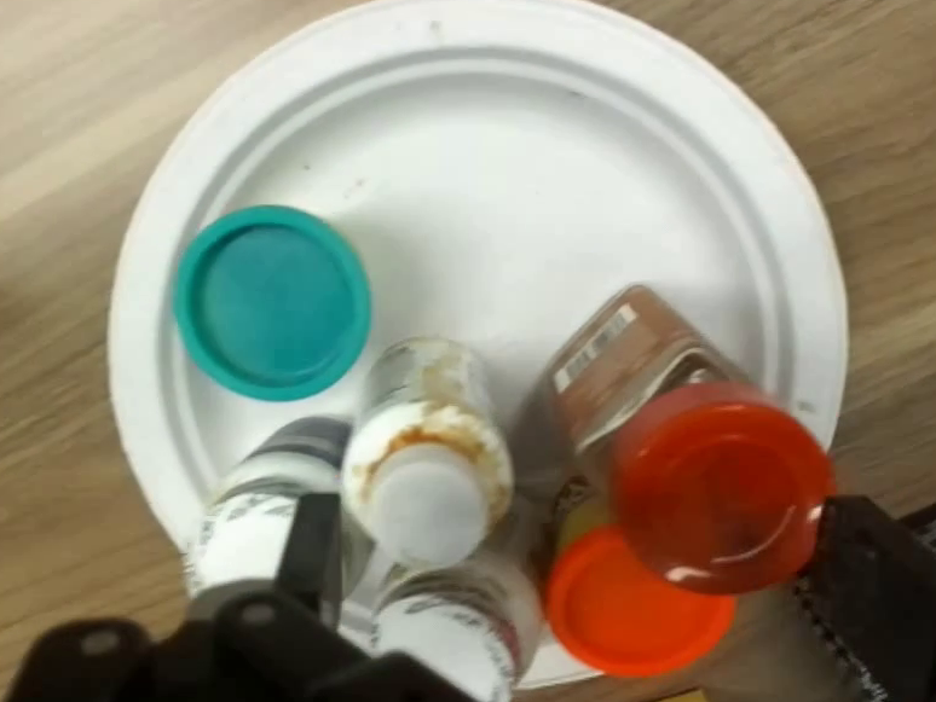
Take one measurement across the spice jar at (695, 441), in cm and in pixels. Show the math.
Real span ≈ 4.0 cm
Edge pixels: (619, 527), (749, 383)
Apparent span = √((749 - 619)² + (527 - 383)²) = 194 px
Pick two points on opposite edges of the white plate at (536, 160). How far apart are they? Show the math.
Real span ≈ 20.3 cm
Edge pixels: (113, 299), (812, 187)
Apparent span = √((812 - 113)² + (299 - 187)²) = 708 px
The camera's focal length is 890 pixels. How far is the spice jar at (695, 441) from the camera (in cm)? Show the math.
Depth = focal length · real span / apparent span = 890 · 4.0 / 194 = 18.4 cm
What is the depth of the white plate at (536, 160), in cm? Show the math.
Depth = focal length · real span / apparent span = 890 · 20.3 / 708 = 25.5 cm
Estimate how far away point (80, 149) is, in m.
0.27
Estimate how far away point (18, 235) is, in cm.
28.1
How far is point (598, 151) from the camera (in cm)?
26.1
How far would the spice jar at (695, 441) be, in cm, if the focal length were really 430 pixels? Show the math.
Depth = focal length · real span / apparent span = 430 · 4.0 / 194 = 8.9 cm
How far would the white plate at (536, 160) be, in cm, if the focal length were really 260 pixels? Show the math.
Depth = focal length · real span / apparent span = 260 · 20.3 / 708 = 7.5 cm
